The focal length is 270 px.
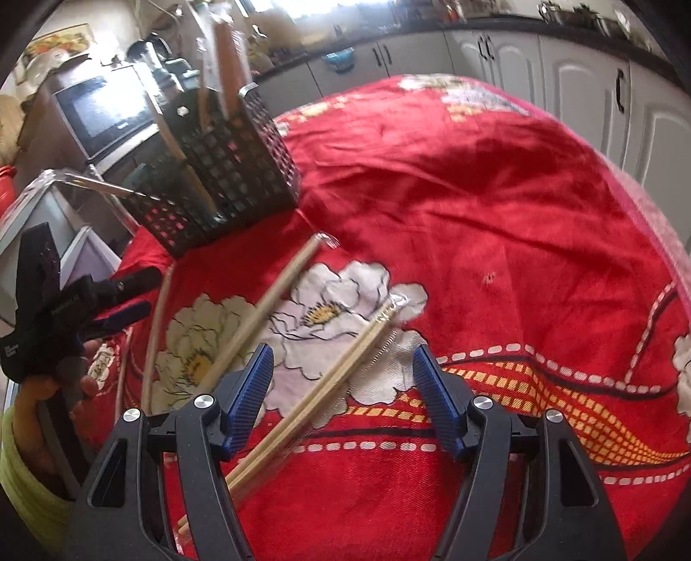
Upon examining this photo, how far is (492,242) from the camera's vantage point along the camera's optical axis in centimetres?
13.7

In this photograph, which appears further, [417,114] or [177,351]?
[417,114]

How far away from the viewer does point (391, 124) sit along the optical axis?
0.277 meters

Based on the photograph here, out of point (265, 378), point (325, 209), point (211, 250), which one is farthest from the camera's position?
point (211, 250)

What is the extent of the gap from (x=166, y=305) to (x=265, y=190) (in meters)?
0.149

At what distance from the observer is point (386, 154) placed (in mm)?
212

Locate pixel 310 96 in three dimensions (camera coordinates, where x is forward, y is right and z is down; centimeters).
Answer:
(124.7, -18.9, -108.4)

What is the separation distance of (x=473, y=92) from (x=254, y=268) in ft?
1.390

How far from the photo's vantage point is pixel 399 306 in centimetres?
13.9

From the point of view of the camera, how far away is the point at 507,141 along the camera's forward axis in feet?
0.552

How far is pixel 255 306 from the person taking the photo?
0.180 metres

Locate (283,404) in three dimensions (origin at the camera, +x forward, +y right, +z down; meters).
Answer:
(0.126, -0.032, 0.063)

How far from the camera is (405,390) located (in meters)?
0.112

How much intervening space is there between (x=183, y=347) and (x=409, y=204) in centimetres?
20.2

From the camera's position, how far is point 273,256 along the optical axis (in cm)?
20.4

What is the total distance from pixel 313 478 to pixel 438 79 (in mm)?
603

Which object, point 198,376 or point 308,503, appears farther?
point 198,376

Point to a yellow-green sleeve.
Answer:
[22, 466]
